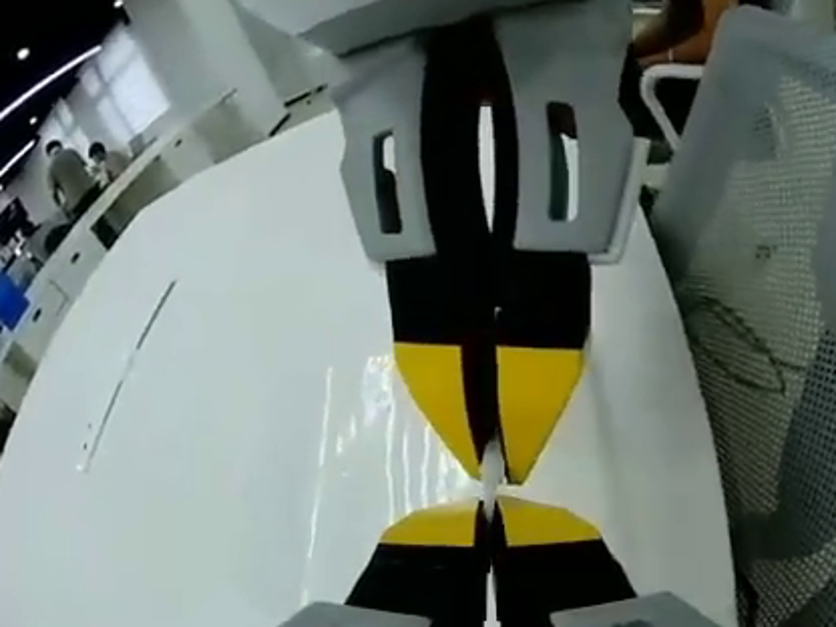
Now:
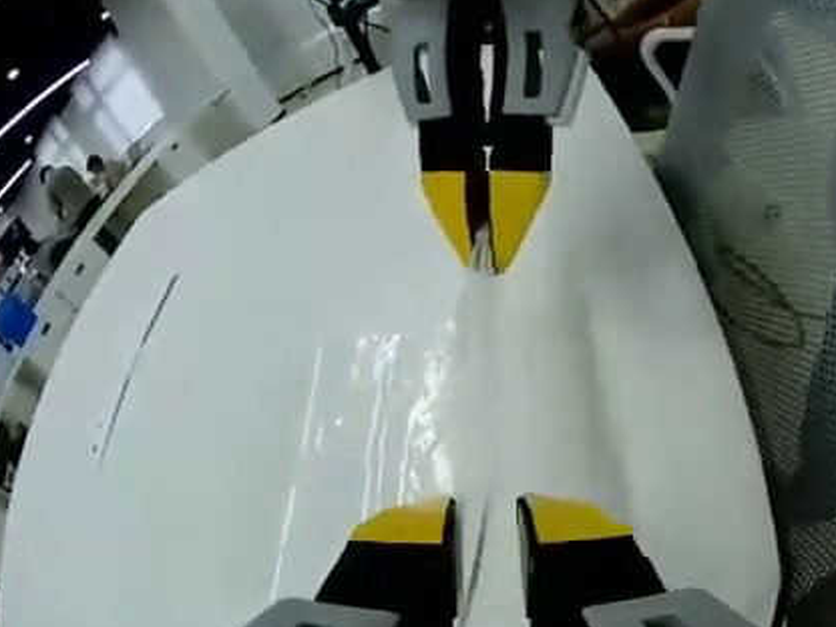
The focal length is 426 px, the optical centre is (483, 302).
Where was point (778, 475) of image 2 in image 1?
[745, 517]
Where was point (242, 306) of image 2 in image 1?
[243, 316]
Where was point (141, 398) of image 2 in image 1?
[137, 398]
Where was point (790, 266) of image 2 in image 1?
[774, 315]
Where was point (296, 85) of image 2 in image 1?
[301, 90]
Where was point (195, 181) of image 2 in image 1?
[198, 183]
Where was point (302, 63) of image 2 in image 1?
[307, 71]
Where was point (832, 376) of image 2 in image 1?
[806, 421]
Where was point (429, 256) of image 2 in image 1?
hidden
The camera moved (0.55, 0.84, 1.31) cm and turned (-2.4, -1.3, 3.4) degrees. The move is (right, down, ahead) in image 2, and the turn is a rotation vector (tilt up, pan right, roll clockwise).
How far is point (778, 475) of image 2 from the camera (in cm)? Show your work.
Same point in image 1: (745, 517)
Lens distortion: too large to triangulate
Depth by eye ≈ 15.6 cm
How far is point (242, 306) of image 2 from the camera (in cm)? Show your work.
Same point in image 1: (243, 316)
Lens distortion: too large to triangulate
Depth by eye ≈ 35.9 cm
